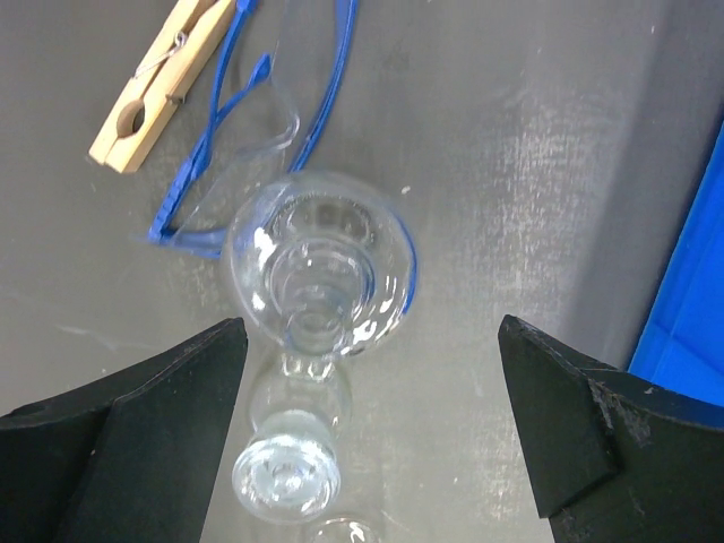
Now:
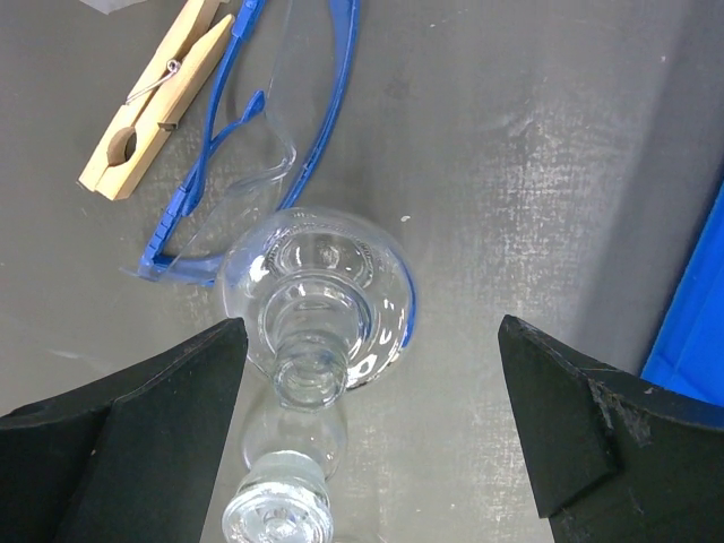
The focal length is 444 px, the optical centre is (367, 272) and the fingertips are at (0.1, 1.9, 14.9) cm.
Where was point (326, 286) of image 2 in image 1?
[330, 251]
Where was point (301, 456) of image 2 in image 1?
[308, 416]
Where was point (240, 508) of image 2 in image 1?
[250, 461]
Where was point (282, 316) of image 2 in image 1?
[288, 280]
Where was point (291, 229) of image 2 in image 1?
[295, 195]
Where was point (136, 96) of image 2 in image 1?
[144, 70]
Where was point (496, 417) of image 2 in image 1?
[497, 390]
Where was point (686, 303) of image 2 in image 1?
[680, 271]
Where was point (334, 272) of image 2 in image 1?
[337, 237]
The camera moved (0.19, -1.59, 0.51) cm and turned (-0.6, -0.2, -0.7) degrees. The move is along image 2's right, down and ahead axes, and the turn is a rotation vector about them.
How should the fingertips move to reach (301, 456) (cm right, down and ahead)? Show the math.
Match in image 1: (308, 416)
Lens distortion: small
Corrected for the turn = (308, 416) rotated by (0.6, 0.2, 0.7) degrees = (308, 410)
Shift in y = 410 - 456 = -46 px
Pixels from centre = 410 - 272 = 138 px
Depth = (focal length × move down - pixels from centre × move ahead) / shift = (444 × (-1.59) - 138 × 0.51) / (-46) = (-705.96 - 70.38) / (-46) = -776.34 / (-46) = 16.9 cm
Right of the camera = (x - centre x) × depth / focal length = (301 - 367) × 16.9 / 444 = -2.5 cm
Down from the camera = (y - centre y) × depth / focal length = (456 - 272) × 16.9 / 444 = 7.0 cm
From the fingertips = (right, down, depth) - fingertips = (-2.5, 7.0, 16.9) - (0.1, 1.9, 14.9) = (-2.6, 5.1, 2.0) cm
Between the fingers? no
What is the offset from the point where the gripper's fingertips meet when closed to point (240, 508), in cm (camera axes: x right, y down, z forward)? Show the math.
Match in image 1: (250, 461)
Lens distortion: small
Corrected for the turn = (250, 461) rotated by (0.6, 0.2, 0.7) degrees = (250, 454)
Shift in y = 454 - 508 = -54 px
Pixels from centre = 454 - 272 = 182 px
Depth = (focal length × move down - pixels from centre × move ahead) / shift = (444 × (-1.59) - 182 × 0.51) / (-54) = (-705.96 - 92.82) / (-54) = -798.78 / (-54) = 14.8 cm
Right of the camera = (x - centre x) × depth / focal length = (240 - 367) × 14.8 / 444 = -4.2 cm
Down from the camera = (y - centre y) × depth / focal length = (508 - 272) × 14.8 / 444 = 7.9 cm
From the fingertips = (right, down, depth) - fingertips = (-4.2, 7.9, 14.8) - (0.1, 1.9, 14.9) = (-4.3, 6.0, -0.1) cm
Between the fingers? no
